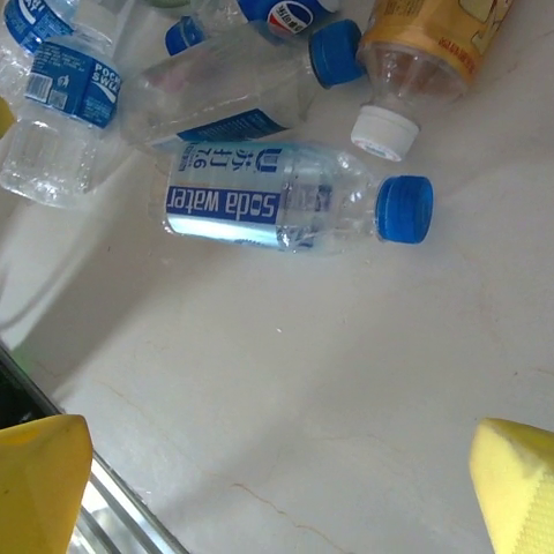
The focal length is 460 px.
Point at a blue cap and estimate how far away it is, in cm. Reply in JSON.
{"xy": [406, 196], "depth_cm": 20.6}
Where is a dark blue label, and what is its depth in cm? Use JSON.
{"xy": [67, 80], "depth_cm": 33.9}
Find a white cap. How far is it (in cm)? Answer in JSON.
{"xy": [383, 133], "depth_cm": 21.8}
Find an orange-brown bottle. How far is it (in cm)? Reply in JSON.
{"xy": [424, 46], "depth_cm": 19.7}
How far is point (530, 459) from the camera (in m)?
0.07
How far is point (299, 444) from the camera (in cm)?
26.9
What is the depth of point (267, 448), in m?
0.28
